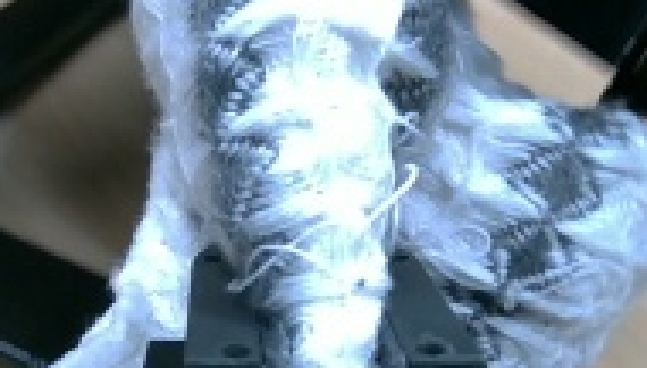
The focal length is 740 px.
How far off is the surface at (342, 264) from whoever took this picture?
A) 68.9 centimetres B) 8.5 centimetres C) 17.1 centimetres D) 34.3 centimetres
B) 8.5 centimetres
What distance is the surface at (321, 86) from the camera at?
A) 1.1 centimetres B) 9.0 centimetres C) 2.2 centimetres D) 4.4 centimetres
B) 9.0 centimetres
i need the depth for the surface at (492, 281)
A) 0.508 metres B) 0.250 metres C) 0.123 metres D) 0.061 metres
C) 0.123 metres
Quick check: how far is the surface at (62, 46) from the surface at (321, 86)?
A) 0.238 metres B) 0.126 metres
A) 0.238 metres
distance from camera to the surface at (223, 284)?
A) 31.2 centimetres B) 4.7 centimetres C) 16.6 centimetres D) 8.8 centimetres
D) 8.8 centimetres
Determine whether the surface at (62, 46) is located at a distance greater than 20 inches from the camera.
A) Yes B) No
B) No
